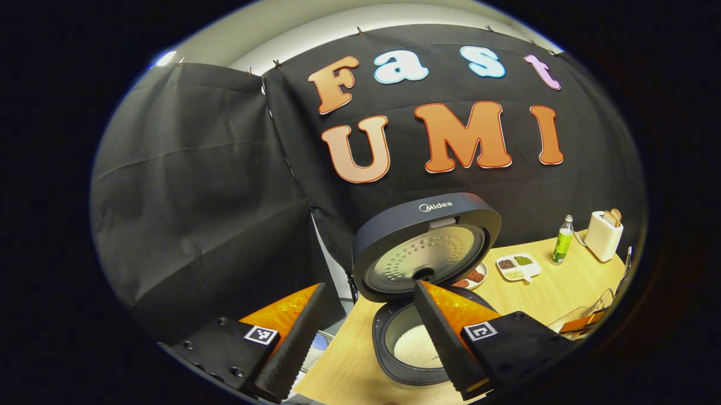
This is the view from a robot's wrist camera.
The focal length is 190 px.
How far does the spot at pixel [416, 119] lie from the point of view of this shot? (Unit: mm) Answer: I'd say 636 mm.
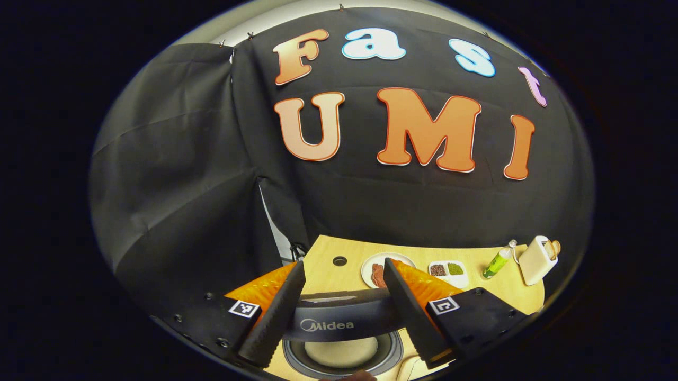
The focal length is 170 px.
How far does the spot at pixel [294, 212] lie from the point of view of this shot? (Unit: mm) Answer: I'd say 962 mm.
